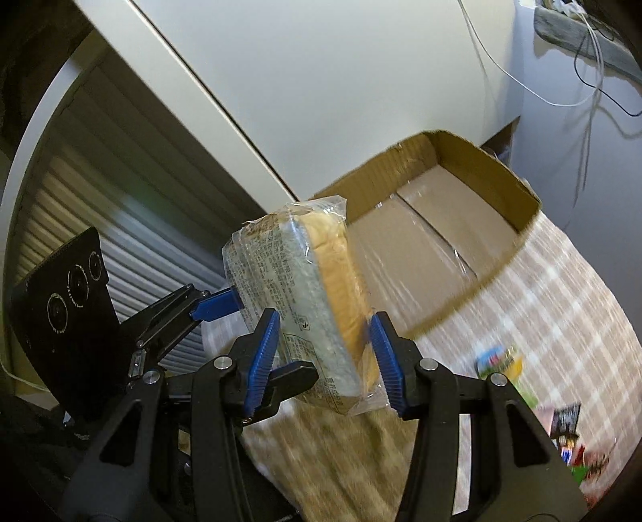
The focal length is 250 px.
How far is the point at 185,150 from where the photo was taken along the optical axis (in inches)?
12.48

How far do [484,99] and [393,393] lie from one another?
522 mm

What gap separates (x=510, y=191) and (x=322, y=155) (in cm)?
22.6

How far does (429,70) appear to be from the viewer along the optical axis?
0.257m

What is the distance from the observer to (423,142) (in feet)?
0.848

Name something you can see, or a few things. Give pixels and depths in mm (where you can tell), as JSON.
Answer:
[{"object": "open brown cardboard box", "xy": [494, 173], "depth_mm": 201}, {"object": "checked tablecloth", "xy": [562, 305]}]

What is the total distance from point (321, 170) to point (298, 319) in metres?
0.246

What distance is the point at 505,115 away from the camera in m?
0.385

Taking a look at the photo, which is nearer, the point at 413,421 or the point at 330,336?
the point at 330,336

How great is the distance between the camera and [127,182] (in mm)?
302

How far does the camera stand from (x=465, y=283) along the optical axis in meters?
0.209

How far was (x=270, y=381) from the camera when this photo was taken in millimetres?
95

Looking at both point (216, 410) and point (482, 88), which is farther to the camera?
point (482, 88)

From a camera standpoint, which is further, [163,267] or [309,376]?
[163,267]

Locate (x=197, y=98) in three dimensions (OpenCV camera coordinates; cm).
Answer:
(-11.9, -14.7, 17.9)

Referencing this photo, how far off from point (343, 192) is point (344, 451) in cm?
27.3

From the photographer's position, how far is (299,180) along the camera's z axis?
310mm

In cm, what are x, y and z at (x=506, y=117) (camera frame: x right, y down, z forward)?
(43.5, -32.1, 39.2)
